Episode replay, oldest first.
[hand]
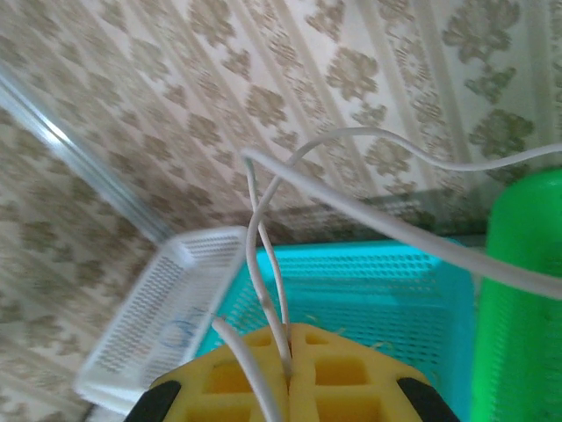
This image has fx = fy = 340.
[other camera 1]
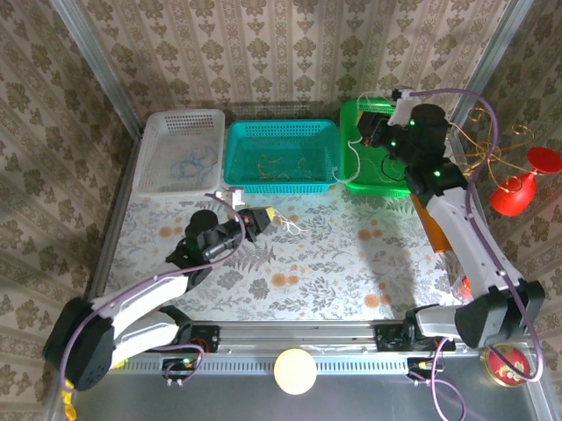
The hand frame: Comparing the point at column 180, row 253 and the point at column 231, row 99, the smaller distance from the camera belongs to the point at column 231, row 99.
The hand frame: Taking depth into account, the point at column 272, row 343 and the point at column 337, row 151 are 46.7 centimeters apart.
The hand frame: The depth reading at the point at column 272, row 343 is 8.1 centimeters.
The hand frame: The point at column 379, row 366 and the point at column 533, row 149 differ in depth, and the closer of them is the point at column 379, row 366.
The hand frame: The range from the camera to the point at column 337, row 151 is 52.3 centimeters.
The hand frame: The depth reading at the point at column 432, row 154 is 46.8 centimeters.
